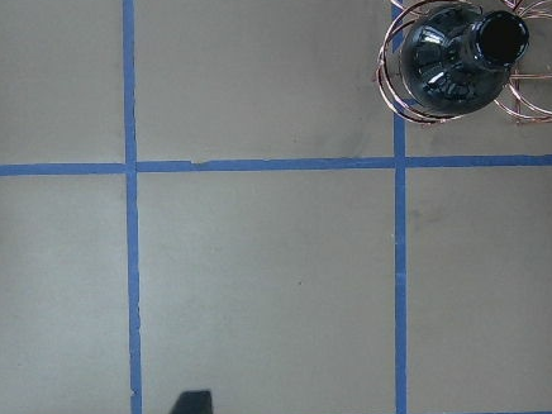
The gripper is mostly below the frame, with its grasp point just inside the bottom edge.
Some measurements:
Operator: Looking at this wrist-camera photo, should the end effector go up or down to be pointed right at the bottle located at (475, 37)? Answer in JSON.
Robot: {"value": "up"}
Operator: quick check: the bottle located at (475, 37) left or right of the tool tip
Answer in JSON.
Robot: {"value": "right"}
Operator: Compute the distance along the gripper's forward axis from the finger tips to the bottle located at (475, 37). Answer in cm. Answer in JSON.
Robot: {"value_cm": 13.4}
